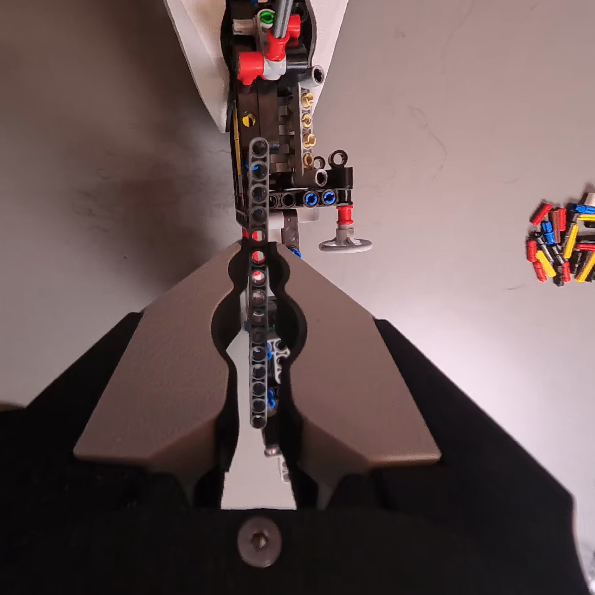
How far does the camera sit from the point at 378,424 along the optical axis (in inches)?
2.83

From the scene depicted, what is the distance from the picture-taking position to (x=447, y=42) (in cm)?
22.9

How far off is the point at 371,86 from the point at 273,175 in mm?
118

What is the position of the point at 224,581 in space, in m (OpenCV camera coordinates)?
(-0.009, 0.035, 0.047)

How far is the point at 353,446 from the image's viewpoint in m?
0.068

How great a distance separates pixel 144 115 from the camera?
0.216 meters

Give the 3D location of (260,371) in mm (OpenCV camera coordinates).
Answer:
(-17, 31, 158)

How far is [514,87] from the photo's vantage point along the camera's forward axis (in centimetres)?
24.4

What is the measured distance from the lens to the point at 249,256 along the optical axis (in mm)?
139

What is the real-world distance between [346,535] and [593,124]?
0.311 m

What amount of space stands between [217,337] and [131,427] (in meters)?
0.029

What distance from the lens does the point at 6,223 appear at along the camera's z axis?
22.3 centimetres

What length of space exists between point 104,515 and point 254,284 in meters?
0.100

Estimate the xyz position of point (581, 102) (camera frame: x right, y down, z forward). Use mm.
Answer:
(178, -125, 253)

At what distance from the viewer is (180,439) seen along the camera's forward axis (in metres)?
0.065

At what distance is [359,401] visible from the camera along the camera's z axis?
7.6cm
